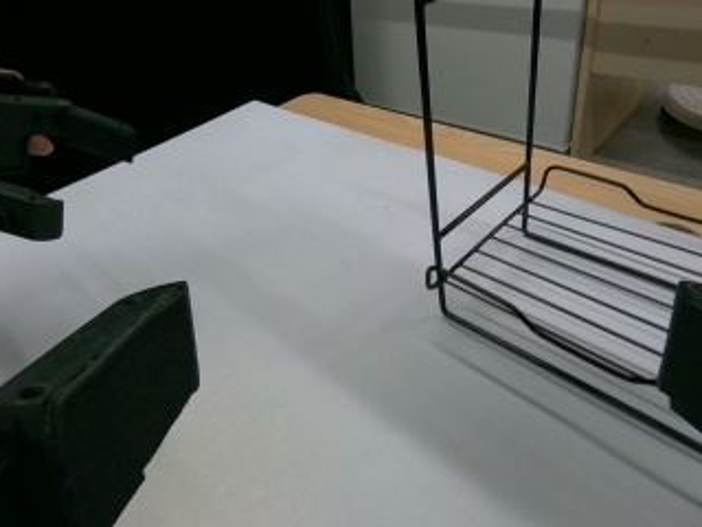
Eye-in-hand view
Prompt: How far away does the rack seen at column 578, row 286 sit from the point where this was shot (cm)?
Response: approx. 31.6 cm

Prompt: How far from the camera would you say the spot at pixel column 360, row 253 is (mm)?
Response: approx. 384 mm

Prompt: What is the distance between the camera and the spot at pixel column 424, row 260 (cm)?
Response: approx. 36.5 cm

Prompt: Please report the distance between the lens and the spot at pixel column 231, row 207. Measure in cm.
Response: approx. 47.5 cm

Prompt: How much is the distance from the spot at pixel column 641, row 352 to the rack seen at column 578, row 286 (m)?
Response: approx. 0.062 m

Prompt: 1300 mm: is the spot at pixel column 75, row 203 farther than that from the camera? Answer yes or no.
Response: no

